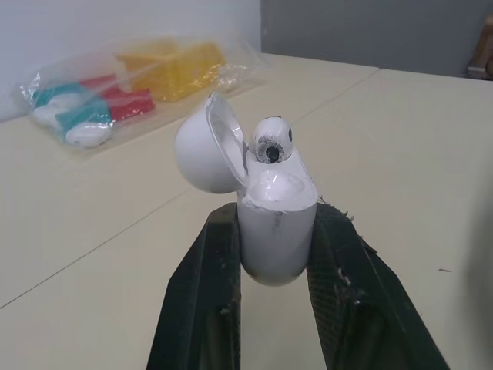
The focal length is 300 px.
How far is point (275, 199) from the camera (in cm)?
7.0
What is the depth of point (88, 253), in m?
0.246
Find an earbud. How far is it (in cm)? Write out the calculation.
Position in the image: (271, 146)
Edge pixels: (271, 117), (271, 163)
Size in pixels = 163 - 117 = 46 px
Actual size: about 1.2 cm
Distance from the camera = focal length * actual size / size in pixels = 300 * 1.2 / 46 = 7.8 cm
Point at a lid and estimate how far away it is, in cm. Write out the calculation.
Position in the image: (209, 144)
Edge pixels: (194, 114), (230, 192)
Size in pixels = sqrt((230 - 194)^2 + (192 - 114)^2) = 86 px
Actual size: about 2.1 cm
Distance from the camera = focal length * actual size / size in pixels = 300 * 2.1 / 86 = 7.3 cm
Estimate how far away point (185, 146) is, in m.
0.071
